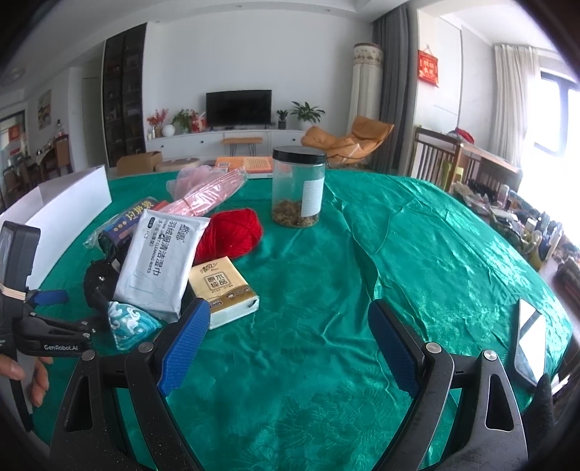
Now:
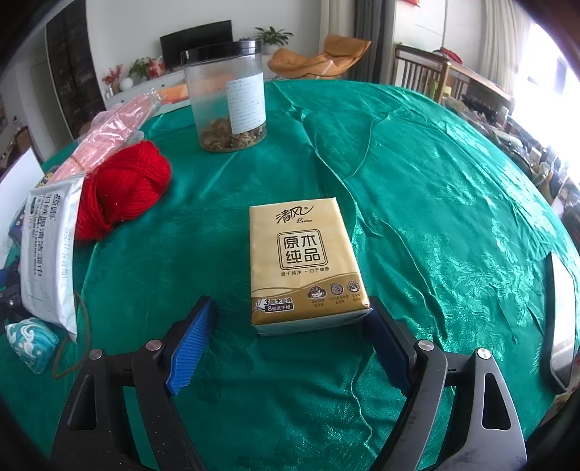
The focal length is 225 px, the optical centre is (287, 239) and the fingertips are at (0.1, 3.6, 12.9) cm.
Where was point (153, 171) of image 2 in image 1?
[256, 231]
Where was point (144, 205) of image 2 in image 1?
[243, 252]
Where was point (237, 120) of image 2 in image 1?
[306, 208]
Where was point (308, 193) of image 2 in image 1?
[350, 262]
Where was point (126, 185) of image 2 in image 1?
[240, 236]
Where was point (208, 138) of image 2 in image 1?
[279, 215]
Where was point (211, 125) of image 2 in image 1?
[279, 204]
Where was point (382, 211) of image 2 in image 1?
[393, 274]
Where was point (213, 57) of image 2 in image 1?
[297, 161]
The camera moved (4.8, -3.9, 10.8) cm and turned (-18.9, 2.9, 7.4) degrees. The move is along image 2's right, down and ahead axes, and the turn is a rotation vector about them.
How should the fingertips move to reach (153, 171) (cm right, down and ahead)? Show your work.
Same point in image 1: (256, 231)
Lens distortion: too large to triangulate
Estimated depth ≈ 15.1 cm
Right of the camera ≈ -10.7 cm
Down from the camera ≈ -5.5 cm
From the fingertips = (right, down, depth) - fingertips = (-10.7, -5.5, 15.1) - (0.1, 3.6, 12.9) = (-10.8, -9.1, 2.2) cm
If I closed now, would that point be between the fingertips? no
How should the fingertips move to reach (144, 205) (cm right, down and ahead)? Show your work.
Same point in image 1: (243, 252)
Lens distortion: too large to triangulate
Estimated depth ≈ 15.8 cm
Right of the camera ≈ -11.9 cm
Down from the camera ≈ -2.8 cm
From the fingertips = (right, down, depth) - fingertips = (-11.9, -2.8, 15.8) - (0.1, 3.6, 12.9) = (-12.0, -6.4, 2.9) cm
If I closed now, would that point be between the fingertips? no
